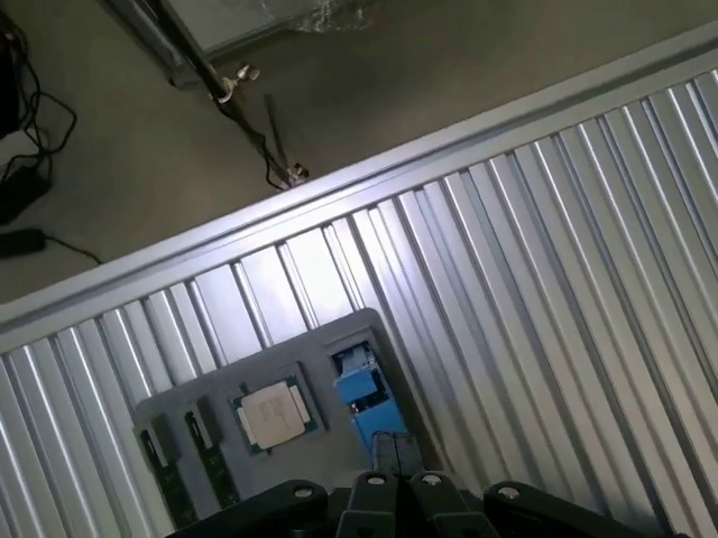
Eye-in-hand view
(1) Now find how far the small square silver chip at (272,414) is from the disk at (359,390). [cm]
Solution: I get 16.1 centimetres.
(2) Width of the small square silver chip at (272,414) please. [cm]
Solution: Somewhere near 5.0 centimetres.
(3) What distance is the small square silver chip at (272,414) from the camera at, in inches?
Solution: It's about 12.8 inches away.
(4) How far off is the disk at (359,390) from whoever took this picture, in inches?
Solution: Close to 7.4 inches.
